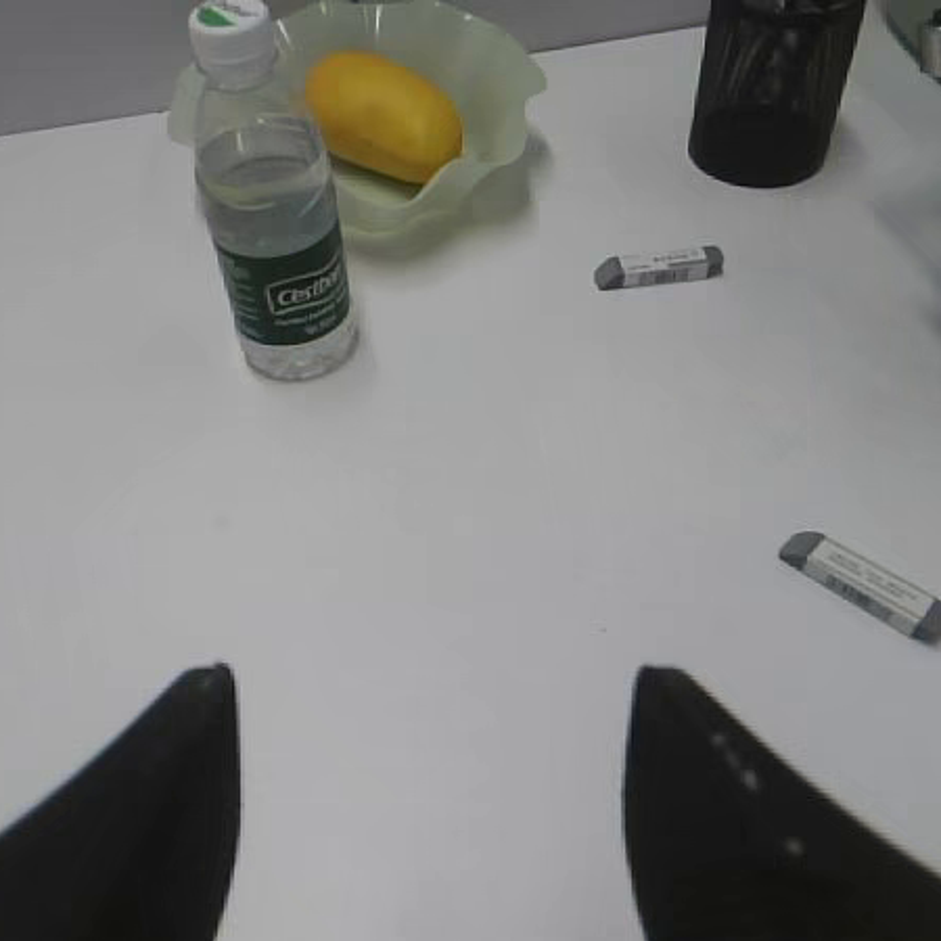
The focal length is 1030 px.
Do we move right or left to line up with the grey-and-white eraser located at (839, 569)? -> That's right.
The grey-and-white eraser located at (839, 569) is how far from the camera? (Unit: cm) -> Approximately 40.6 centimeters.
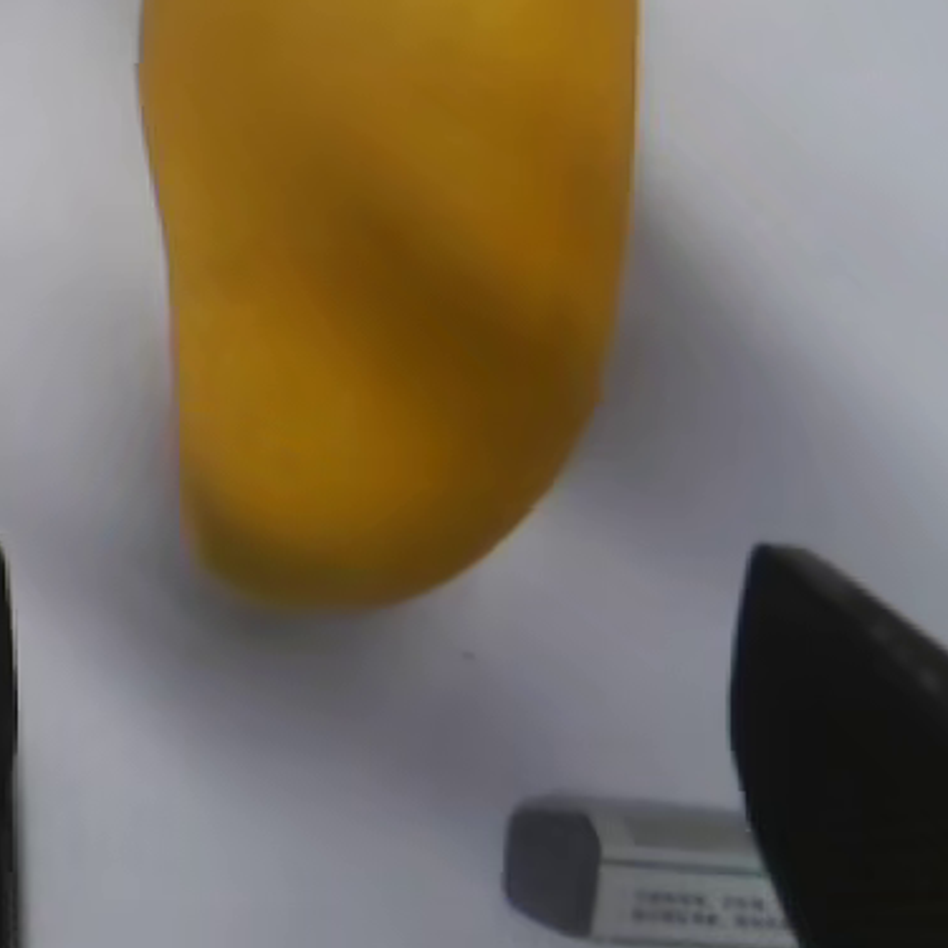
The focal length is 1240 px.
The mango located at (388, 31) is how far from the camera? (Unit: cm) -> Approximately 13.8 centimeters.
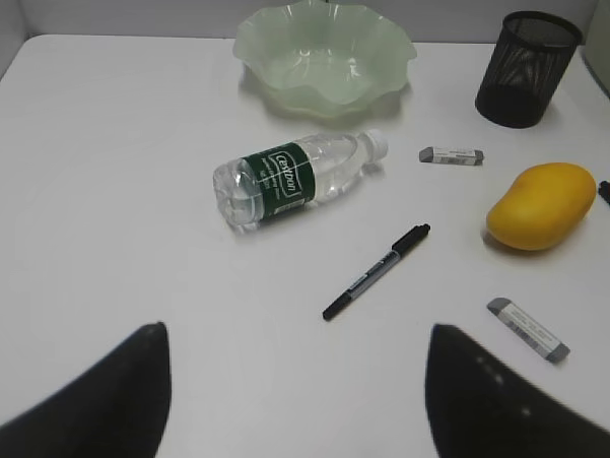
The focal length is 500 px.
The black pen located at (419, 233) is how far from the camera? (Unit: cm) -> Approximately 45.5 centimeters.
